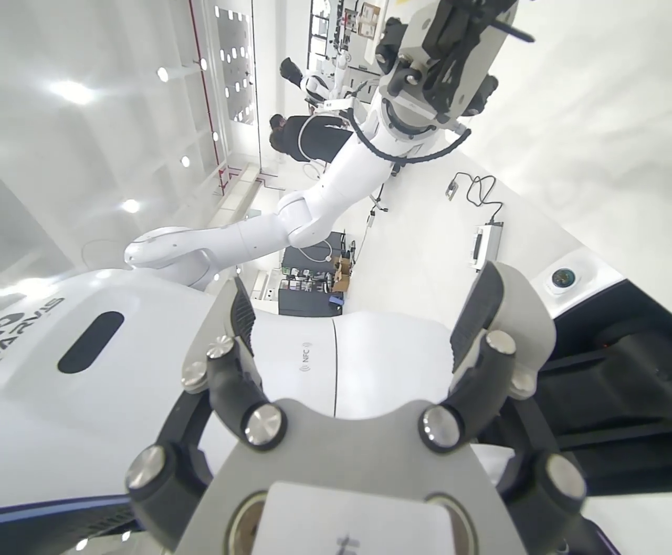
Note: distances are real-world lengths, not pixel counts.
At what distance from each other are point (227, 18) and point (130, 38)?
7.267ft

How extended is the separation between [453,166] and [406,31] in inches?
72.59

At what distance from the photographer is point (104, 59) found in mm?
3668

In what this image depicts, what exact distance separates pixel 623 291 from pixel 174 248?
2.817ft

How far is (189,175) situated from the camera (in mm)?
5552

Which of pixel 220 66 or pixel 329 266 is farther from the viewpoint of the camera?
pixel 220 66

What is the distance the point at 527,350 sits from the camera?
7.5 centimetres

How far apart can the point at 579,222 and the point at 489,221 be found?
1.11 m

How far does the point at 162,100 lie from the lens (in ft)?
15.31

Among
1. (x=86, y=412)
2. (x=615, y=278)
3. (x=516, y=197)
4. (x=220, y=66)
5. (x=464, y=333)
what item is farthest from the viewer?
(x=220, y=66)

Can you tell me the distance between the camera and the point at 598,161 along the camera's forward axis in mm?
266

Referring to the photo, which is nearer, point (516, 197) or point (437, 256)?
point (516, 197)

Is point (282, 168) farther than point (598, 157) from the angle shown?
Yes

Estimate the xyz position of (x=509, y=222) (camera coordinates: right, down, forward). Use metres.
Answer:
(0.777, -0.190, 1.182)

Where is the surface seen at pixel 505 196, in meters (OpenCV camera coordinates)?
(0.783, -0.332, 1.225)

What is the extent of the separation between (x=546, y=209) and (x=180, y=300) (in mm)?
515

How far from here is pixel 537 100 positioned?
0.35 m

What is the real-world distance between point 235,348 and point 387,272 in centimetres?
284.4

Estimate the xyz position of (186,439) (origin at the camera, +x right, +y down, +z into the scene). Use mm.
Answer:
(-48, 51, 67)

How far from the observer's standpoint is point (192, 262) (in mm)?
454

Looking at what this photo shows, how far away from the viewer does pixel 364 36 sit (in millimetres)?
2356

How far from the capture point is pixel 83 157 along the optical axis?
3624mm

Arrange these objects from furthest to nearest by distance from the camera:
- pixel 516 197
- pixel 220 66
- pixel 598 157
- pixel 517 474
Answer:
pixel 220 66
pixel 516 197
pixel 598 157
pixel 517 474
